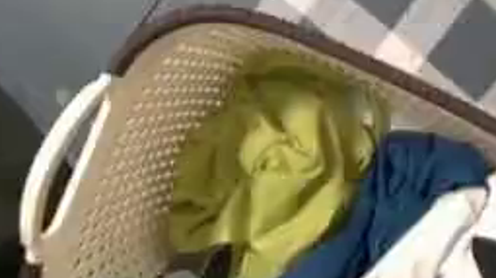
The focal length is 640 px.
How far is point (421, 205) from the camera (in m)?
0.555
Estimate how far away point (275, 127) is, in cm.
54.4
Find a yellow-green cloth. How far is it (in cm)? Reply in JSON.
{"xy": [275, 160], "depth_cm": 54.0}
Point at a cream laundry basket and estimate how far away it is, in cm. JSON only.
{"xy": [92, 236], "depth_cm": 48.1}
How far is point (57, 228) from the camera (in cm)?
44.0
